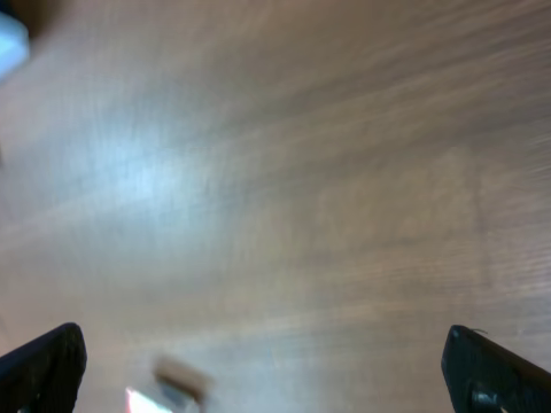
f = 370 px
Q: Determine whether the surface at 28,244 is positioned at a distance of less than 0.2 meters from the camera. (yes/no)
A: No
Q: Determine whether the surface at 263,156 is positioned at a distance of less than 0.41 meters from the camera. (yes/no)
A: Yes
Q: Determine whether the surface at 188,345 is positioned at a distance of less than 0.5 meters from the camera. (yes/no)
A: Yes
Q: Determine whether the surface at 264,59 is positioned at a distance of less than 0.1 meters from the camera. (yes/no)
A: No
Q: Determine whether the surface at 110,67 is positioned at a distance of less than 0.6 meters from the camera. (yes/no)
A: Yes
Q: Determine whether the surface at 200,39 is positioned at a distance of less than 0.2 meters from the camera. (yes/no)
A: No
